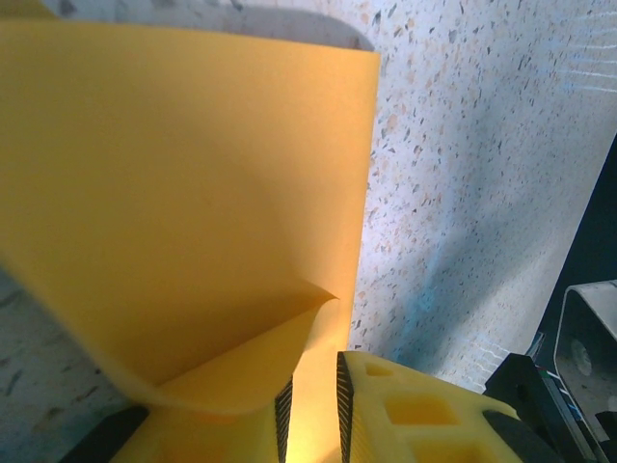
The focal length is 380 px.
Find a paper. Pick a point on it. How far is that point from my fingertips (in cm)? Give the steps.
Where the fingertips would meet: pixel (313, 368), depth ≈ 9.3 cm
Paper: pixel (185, 168), depth ≈ 5.6 cm
Forward = object depth - fingertip depth = 5.6 - 9.3 = -3.7 cm
Right of the fingertips ≈ -1.9 cm
Down from the fingertips ≈ -4.4 cm
Distance = √(forward² + right² + down²) = √((-3.7)² + (-1.9)² + (-4.4)²) = 6.1 cm
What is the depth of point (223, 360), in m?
0.073
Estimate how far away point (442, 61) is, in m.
0.103
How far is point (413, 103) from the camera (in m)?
0.100
